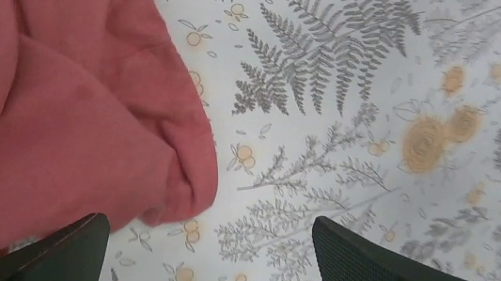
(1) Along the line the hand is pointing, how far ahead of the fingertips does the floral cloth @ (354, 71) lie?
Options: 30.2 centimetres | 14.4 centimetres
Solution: 14.4 centimetres
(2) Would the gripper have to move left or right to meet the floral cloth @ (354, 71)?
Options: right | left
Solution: right
